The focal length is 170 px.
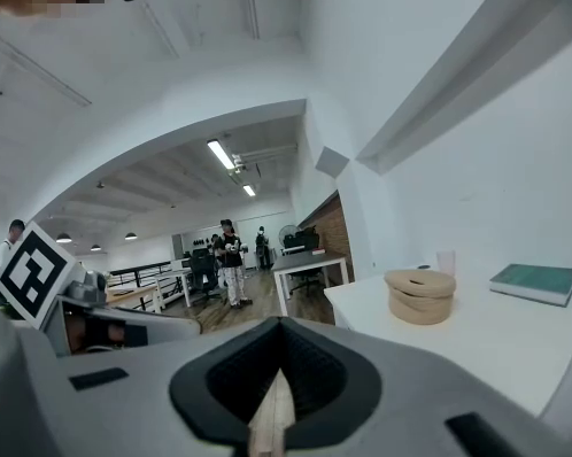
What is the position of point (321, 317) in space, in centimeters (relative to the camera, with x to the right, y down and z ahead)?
(43.7, 108.9, 195.8)

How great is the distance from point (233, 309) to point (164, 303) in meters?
2.03

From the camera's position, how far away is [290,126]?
3054 millimetres

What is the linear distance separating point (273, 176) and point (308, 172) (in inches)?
89.03

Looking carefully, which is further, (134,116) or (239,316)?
(239,316)

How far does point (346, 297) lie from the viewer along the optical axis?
648mm

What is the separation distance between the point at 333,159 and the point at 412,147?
0.59 m

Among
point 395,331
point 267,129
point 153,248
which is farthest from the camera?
point 153,248

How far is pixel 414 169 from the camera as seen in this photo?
0.78 meters

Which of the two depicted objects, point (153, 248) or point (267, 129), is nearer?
point (267, 129)

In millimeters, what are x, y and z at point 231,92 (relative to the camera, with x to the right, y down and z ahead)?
(-462, -1190, 1238)

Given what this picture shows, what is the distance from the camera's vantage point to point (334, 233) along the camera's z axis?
2563 mm

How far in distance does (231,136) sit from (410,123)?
3104 mm

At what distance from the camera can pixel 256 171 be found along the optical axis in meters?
4.39

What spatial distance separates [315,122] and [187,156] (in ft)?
10.74

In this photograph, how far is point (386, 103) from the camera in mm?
639

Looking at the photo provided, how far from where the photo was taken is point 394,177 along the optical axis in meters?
0.96

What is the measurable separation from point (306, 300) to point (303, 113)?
100.26 inches

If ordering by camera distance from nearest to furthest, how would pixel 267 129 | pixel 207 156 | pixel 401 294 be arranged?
pixel 401 294 < pixel 267 129 < pixel 207 156

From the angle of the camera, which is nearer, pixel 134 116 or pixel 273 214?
pixel 134 116

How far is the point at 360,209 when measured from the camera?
1152 millimetres

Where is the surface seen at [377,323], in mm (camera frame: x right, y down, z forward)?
(257, 262, 416)

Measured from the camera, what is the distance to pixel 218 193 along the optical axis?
476.6 cm
